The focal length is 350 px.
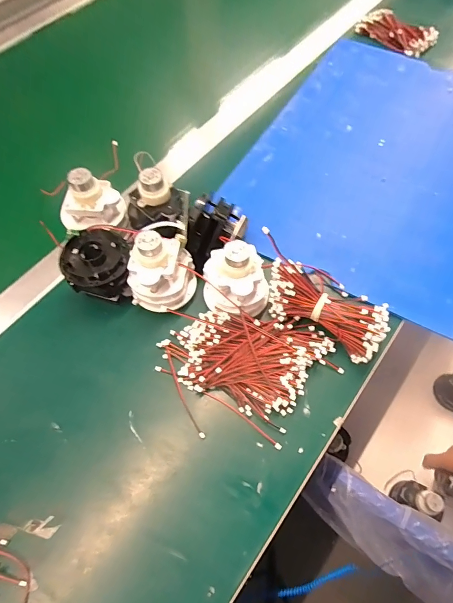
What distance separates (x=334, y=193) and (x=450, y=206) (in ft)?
0.486

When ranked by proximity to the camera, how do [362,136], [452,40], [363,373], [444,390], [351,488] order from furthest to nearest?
1. [452,40]
2. [444,390]
3. [362,136]
4. [351,488]
5. [363,373]

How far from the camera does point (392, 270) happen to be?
42.4cm

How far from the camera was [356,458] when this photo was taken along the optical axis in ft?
1.822

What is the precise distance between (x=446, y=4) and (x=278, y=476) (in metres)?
0.993

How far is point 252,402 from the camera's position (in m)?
0.337

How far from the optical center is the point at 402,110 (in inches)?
22.73

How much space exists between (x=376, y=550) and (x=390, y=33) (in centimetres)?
83.0

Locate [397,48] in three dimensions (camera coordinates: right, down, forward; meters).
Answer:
(0.292, -0.419, 0.658)

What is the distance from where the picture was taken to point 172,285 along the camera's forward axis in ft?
1.230

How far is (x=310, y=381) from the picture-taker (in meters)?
0.357

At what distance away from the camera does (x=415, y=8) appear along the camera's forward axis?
0.816m

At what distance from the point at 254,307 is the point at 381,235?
0.200 m

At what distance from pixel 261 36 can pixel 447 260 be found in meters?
1.024

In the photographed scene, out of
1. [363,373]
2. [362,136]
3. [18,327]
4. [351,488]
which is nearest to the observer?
[363,373]

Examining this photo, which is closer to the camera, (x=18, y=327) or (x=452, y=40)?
(x=18, y=327)

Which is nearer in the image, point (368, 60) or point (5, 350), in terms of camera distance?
point (5, 350)

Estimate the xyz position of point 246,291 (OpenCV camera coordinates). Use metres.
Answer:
(0.020, -0.006, 0.345)

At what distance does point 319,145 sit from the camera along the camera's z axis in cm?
53.6

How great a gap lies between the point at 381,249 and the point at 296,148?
198 millimetres

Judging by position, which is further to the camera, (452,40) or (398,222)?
(452,40)

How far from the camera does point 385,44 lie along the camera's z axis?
26.22 inches

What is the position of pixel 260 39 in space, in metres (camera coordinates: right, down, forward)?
(0.102, -0.750, 1.156)
